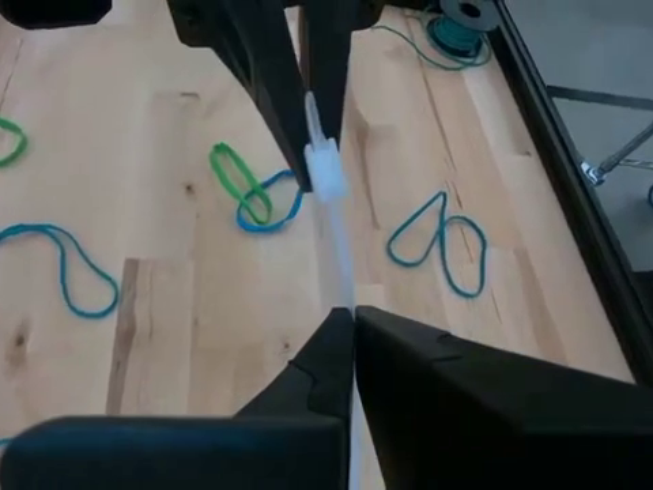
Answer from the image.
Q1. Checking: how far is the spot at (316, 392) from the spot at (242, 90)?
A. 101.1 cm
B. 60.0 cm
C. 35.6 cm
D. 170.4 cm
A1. C

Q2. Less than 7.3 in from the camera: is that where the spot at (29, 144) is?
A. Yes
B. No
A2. B

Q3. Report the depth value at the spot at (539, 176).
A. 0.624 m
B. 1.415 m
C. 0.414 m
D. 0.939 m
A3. C

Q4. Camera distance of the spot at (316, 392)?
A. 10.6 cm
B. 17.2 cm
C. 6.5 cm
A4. C

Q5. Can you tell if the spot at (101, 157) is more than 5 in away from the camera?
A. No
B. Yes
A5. B

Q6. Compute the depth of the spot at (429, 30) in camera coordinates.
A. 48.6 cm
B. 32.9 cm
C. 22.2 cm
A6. A

